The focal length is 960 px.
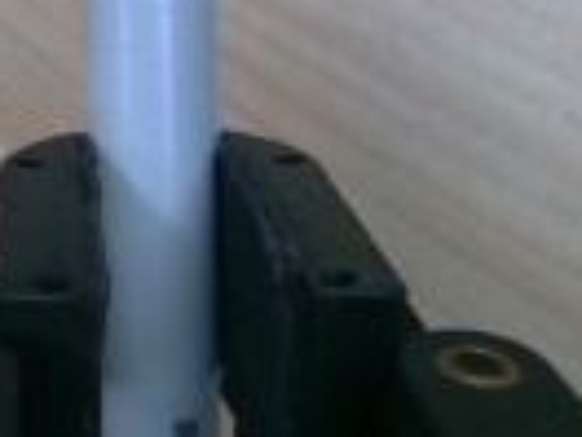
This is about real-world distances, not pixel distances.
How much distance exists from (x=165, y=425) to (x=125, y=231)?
1.8 centimetres

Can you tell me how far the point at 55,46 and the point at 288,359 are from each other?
0.093m

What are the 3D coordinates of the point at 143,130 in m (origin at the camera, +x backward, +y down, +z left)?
(-0.090, -0.008, 0.014)

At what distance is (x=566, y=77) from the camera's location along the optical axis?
0.524 ft

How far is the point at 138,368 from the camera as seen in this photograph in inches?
3.54

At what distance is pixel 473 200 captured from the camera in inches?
6.15

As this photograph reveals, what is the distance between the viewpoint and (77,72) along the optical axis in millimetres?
151

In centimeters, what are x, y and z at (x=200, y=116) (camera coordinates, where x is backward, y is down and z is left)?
(-9.1, -1.0, 0.9)

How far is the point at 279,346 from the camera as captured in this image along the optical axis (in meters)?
0.076

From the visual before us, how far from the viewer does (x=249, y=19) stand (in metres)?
0.155

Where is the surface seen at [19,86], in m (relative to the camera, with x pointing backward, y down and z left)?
(-0.149, -0.021, 0.044)

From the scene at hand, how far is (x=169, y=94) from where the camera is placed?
0.296 ft

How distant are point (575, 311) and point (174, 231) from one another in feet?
0.275

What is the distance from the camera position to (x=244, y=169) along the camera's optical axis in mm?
91

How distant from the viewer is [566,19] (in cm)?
16.1
